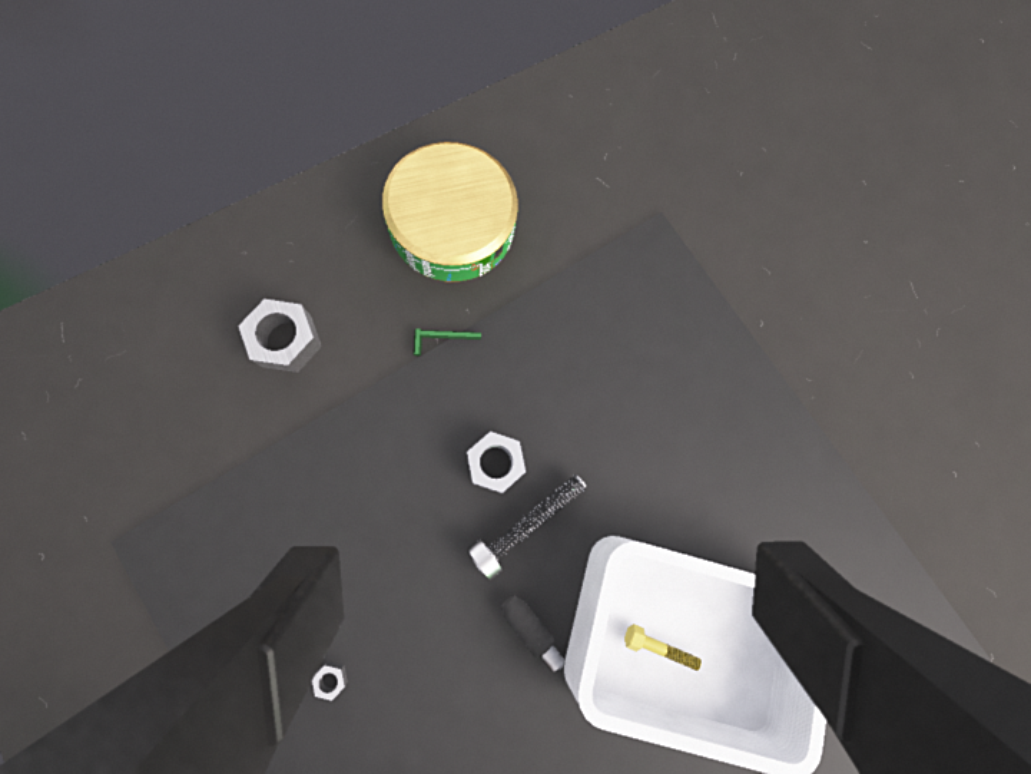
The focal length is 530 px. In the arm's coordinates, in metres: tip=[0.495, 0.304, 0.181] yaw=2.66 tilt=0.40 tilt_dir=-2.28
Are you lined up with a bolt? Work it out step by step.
Bolt: at (523, 526)
Spot straight below the gripper: (490, 519)
Offset right in the picture ≈ 0.018 m
Offset up in the picture ≈ -0.003 m
Picture right, in the arm's axes = (cos(yaw), sin(yaw)) = (cos(2.66), sin(2.66)) = (-0.886, 0.463)
Picture up, in the arm's axes = (-sin(yaw), cos(yaw)) = (-0.463, -0.886)
Move = offset right × picture right + offset up × picture up = 0.018 × (-0.886, 0.463) + (-0.003) × (-0.463, -0.886) = (-0.015, 0.011) m
Goal = tip + move = (0.495, 0.304) + (-0.015, 0.011) = (0.480, 0.315) m
Length of the move = √((-0.015)² + 0.011²) = 0.019 m
Lined up (within 0.02 m)? 0.019 < 0.02, so yes
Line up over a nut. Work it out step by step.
Nut: at (496, 443)
Spot straight below the gripper: (490, 519)
Offset right in the picture ≈ 0.003 m
Offset up in the picture ≈ 0.047 m
Picture right, in the arm's axes = (cos(yaw), sin(yaw)) = (cos(2.66), sin(2.66)) = (-0.886, 0.463)
Picture up, in the arm's axes = (-sin(yaw), cos(yaw)) = (-0.463, -0.886)
Move = offset right × picture right + offset up × picture up = 0.003 × (-0.886, 0.463) + 0.047 × (-0.463, -0.886) = (-0.024, -0.040) m
Goal = tip + move = (0.495, 0.304) + (-0.024, -0.040) = (0.471, 0.264) m
Length of the move = √((-0.024)² + (-0.040)²) = 0.047 m
Lined up before the move (within 0.02 m)? 0.047 ≥ 0.02, so no
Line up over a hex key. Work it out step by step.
Hex key: at (440, 334)
Spot straight below the gripper: (490, 519)
Offset right in the picture ≈ -0.033 m
Offset up in the picture ≈ 0.118 m
Picture right, in the arm's axes = (cos(yaw), sin(yaw)) = (cos(2.66), sin(2.66)) = (-0.886, 0.463)
Picture up, in the arm's axes = (-sin(yaw), cos(yaw)) = (-0.463, -0.886)
Move = offset right × picture right + offset up × picture up = -0.033 × (-0.886, 0.463) + 0.118 × (-0.463, -0.886) = (-0.025, -0.120) m
Goal = tip + move = (0.495, 0.304) + (-0.025, -0.120) = (0.470, 0.184) m
Length of the move = √((-0.025)² + (-0.120)²) = 0.123 m
Lined up before the move (within 0.02 m)? 0.123 ≥ 0.02, so no
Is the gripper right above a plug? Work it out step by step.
Plug: at (531, 632)
Spot straight below the gripper: (490, 519)
Offset right in the picture ≈ 0.023 m
Offset up in the picture ≈ -0.062 m
Picture right, in the arm's axes = (cos(yaw), sin(yaw)) = (cos(2.66), sin(2.66)) = (-0.886, 0.463)
Picture up, in the arm's axes = (-sin(yaw), cos(yaw)) = (-0.463, -0.886)
Move = offset right × picture right + offset up × picture up = 0.023 × (-0.886, 0.463) + (-0.062) × (-0.463, -0.886) = (0.008, 0.066) m
Goal = tip + move = (0.495, 0.304) + (0.008, 0.066) = (0.503, 0.370) m
Length of the move = √(0.008² + 0.066²) = 0.066 m
Lined up (within 0.02 m)? 0.066 ≥ 0.02, so no
